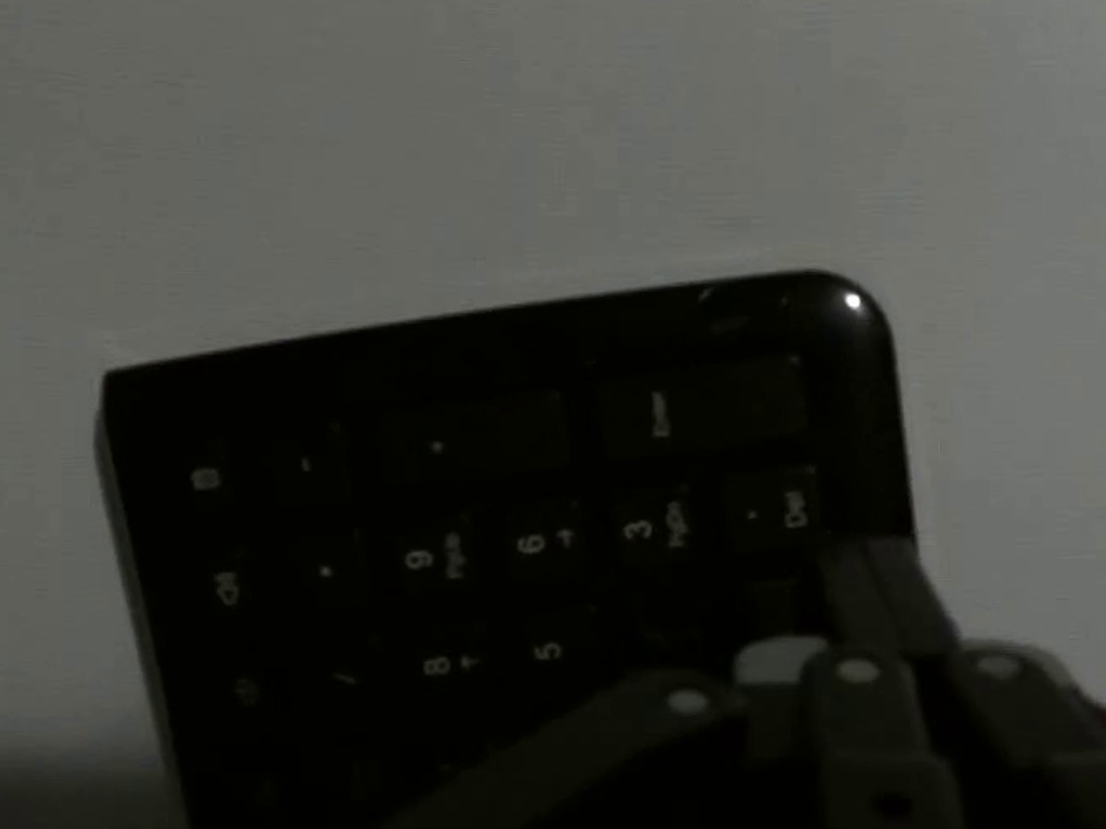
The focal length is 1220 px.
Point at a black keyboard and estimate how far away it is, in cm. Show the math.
Pixel: (481, 508)
Edges: (143, 644), (905, 481)
Size in the image = √((905 − 143)² + (644 − 481)²) = 779 px
Physical size ≈ 13.9 cm
Depth = focal length × physical size / size in the image = 1220 × 13.9 / 779 = 21.8 cm
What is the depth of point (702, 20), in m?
0.211
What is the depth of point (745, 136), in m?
0.214
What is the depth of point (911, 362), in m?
0.217
